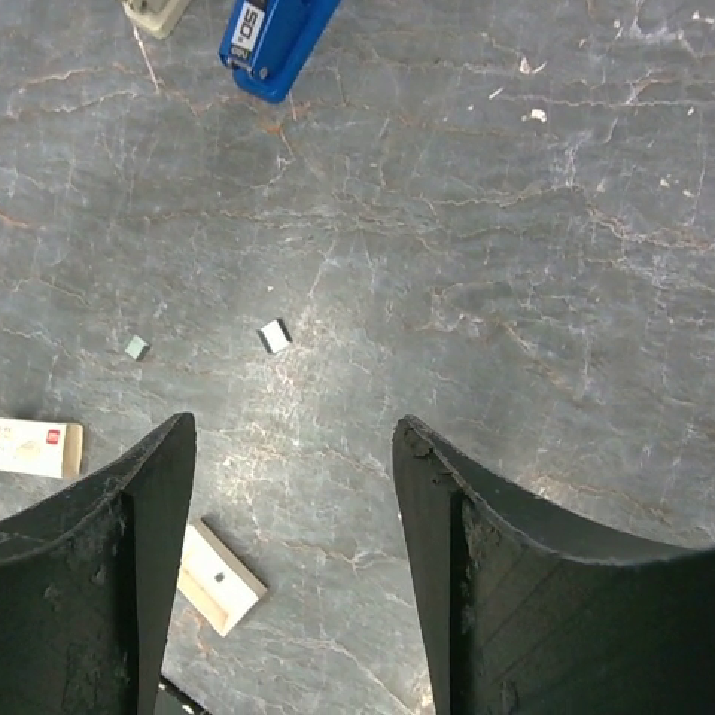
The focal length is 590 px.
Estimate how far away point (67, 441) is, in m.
0.335
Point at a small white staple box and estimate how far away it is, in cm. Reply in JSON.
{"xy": [26, 446], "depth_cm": 33.8}
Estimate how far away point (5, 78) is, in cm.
37.7
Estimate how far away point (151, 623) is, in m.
0.106
